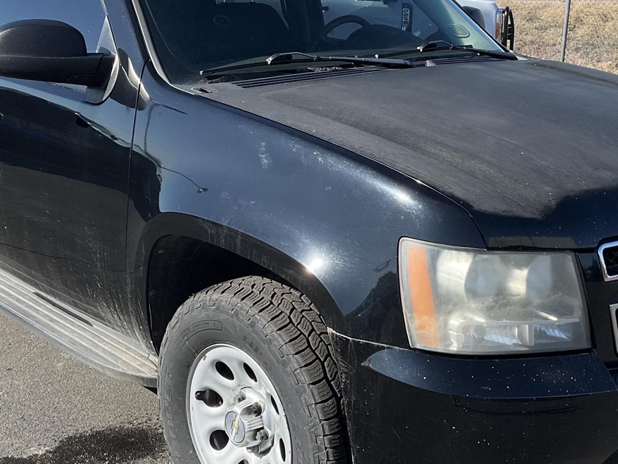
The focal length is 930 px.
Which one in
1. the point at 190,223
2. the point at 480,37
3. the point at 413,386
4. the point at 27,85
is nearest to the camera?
the point at 413,386

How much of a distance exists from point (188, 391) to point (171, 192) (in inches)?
24.5

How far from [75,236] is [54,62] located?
0.63m

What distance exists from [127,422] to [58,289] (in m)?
0.59

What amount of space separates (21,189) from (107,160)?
23.3 inches

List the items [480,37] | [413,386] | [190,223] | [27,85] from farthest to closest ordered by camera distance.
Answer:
[480,37] → [27,85] → [190,223] → [413,386]

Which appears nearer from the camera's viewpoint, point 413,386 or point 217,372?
point 413,386

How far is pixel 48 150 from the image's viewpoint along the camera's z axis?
3.30 meters

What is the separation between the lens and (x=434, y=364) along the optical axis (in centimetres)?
227

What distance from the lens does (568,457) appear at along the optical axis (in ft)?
7.57

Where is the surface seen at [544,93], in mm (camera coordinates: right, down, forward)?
(816, -478, 3204)

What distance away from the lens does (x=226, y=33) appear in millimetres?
3307

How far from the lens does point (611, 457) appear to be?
2.36 m

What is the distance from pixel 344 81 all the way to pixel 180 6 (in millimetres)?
649

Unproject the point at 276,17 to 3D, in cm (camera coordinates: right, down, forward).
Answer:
(-12, -81, 351)

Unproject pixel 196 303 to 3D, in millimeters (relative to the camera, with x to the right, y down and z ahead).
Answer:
(-334, 211, 2786)

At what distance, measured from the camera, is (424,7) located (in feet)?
13.2

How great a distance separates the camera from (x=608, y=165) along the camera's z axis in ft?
8.34

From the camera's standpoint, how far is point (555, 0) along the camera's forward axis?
83.4 ft

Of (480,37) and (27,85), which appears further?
(480,37)

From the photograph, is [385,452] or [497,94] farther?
[497,94]

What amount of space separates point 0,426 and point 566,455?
2.27 m

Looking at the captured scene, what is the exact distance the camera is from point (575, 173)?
8.11 feet
